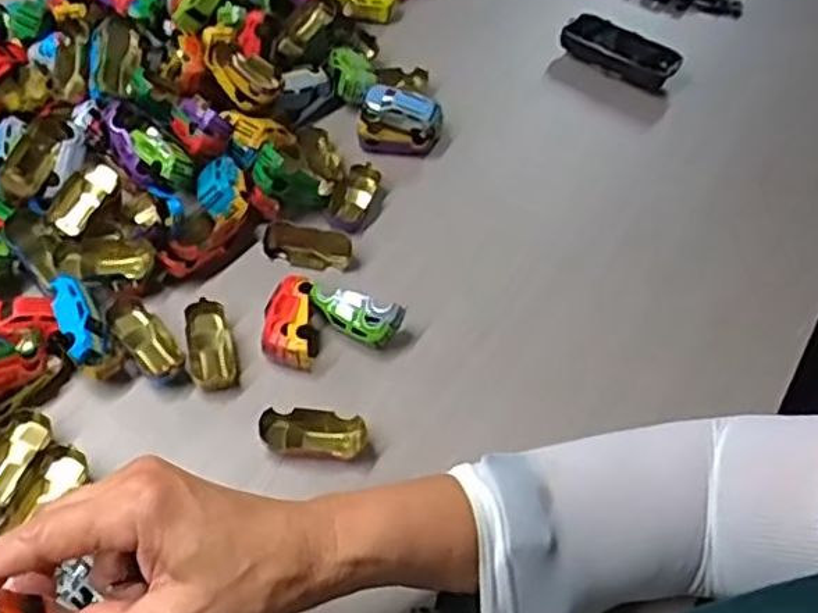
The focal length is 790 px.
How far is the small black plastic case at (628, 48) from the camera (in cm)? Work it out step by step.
Edge pixels: (563, 27), (672, 77)
True size ~ 10.8 cm
Size in pixels = sqrt((672 - 563)**2 + (77 - 27)**2) = 120 px
Distance = focal length * true size / size in pixels = 790 * 10.8 / 120 = 71.1 cm
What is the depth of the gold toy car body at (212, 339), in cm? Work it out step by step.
Edge pixels: (202, 297), (218, 392)
True size ~ 6.4 cm
Size in pixels = sqrt((218 - 202)**2 + (392 - 297)**2) = 96 px
Distance = focal length * true size / size in pixels = 790 * 6.4 / 96 = 52.7 cm
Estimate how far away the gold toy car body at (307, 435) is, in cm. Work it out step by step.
Edge pixels: (257, 430), (369, 438)
True size ~ 6.9 cm
Size in pixels = sqrt((369 - 257)**2 + (438 - 430)**2) = 112 px
Distance = focal length * true size / size in pixels = 790 * 6.9 / 112 = 48.7 cm
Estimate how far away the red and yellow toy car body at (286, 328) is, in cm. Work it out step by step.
Edge pixels: (293, 274), (293, 369)
True size ~ 6.4 cm
Size in pixels = 369 - 274 = 95 px
Distance = focal length * true size / size in pixels = 790 * 6.4 / 95 = 53.2 cm
